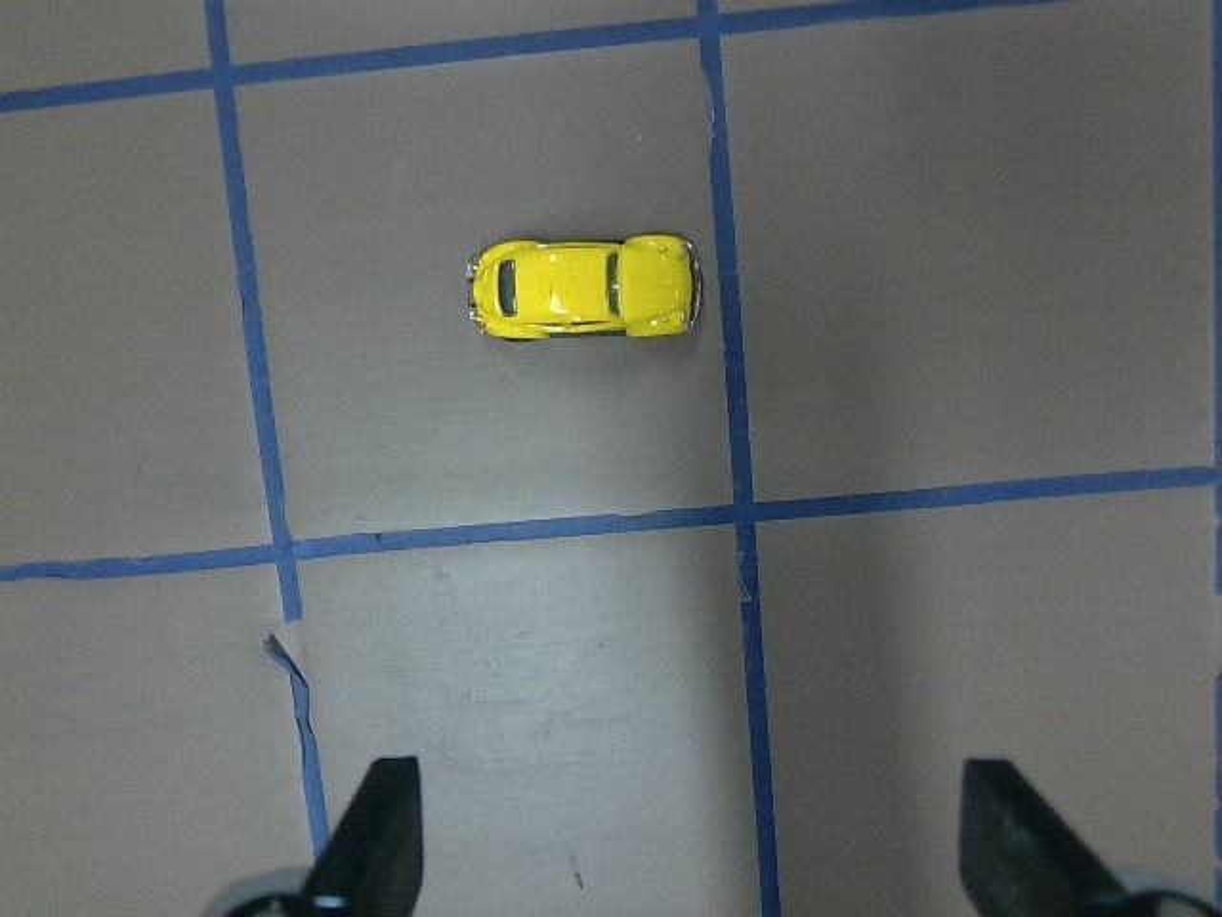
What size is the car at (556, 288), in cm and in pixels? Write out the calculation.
True size ≈ 11.1 cm
Edge pixels: (471, 291), (700, 284)
Apparent size = √((700 − 471)² + (291 − 284)²) = 229 px
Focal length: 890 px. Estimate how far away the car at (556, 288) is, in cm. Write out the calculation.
Distance = focal length × true size / apparent size = 890 × 11.1 / 229 = 43.1 cm
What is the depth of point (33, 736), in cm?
48.4
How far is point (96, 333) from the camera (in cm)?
45.7
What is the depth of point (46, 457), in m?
0.465
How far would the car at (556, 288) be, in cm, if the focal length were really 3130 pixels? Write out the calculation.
Distance = focal length × true size / apparent size = 3130 × 11.1 / 229 = 151.7 cm
